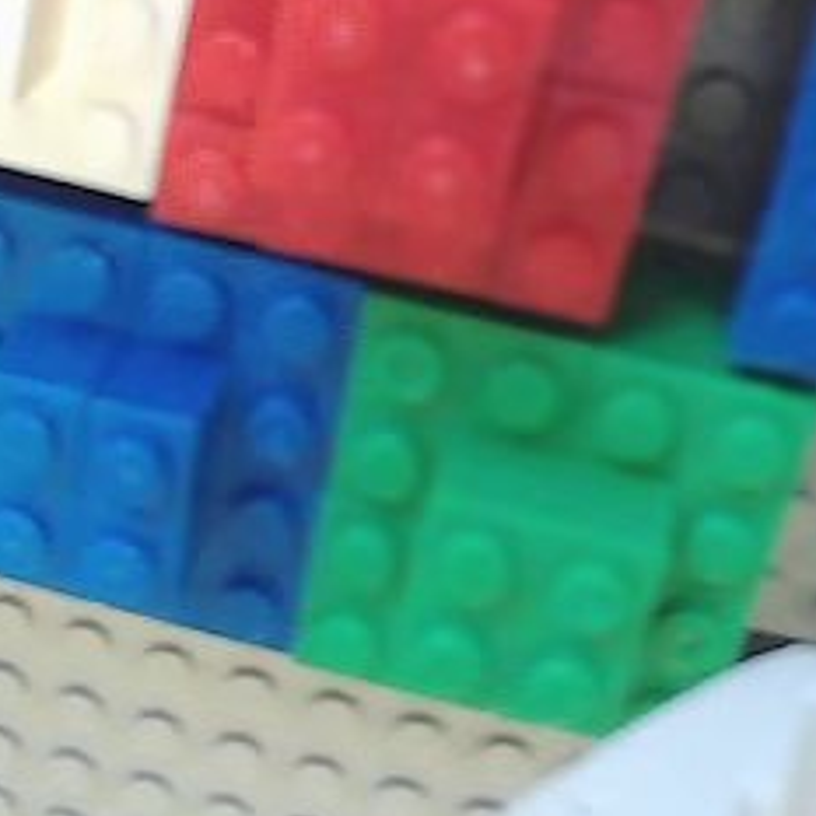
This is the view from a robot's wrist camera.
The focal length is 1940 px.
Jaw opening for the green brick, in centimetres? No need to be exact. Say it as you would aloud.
three centimetres
